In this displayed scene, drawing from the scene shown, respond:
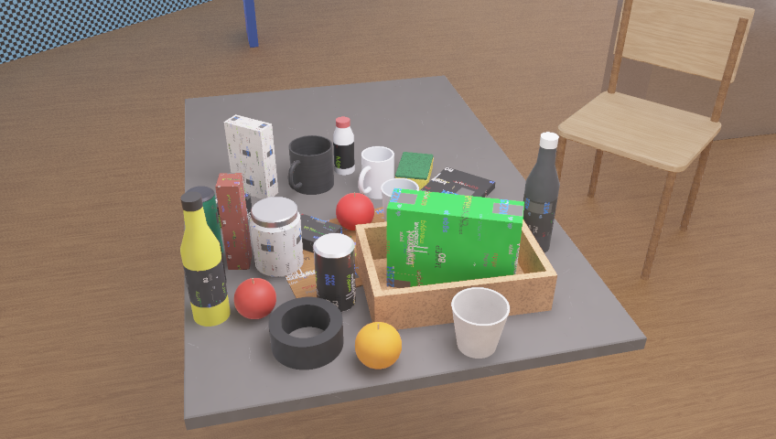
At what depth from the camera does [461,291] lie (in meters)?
1.10

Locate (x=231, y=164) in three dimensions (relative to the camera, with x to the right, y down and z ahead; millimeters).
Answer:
(-322, -114, 1461)

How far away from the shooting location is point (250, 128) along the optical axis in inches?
54.55

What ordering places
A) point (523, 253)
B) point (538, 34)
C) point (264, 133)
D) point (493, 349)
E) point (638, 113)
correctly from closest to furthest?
point (493, 349) < point (523, 253) < point (264, 133) < point (638, 113) < point (538, 34)

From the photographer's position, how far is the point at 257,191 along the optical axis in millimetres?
1466

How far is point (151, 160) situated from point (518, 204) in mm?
2370

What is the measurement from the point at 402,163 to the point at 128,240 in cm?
150.1

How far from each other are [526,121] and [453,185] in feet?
6.92

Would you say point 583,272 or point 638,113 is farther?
point 638,113

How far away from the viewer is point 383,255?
129.3cm

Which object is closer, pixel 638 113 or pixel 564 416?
pixel 564 416

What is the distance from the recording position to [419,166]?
4.987 ft

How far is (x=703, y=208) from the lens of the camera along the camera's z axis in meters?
2.84

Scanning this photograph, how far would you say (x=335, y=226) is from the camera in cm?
133.9

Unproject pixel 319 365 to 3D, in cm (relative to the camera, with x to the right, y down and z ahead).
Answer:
(-10.4, 22.2, 107.6)

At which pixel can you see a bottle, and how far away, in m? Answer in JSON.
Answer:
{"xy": [202, 265], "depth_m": 1.084}

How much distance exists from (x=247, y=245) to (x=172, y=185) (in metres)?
1.84

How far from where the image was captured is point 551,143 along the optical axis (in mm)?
1204
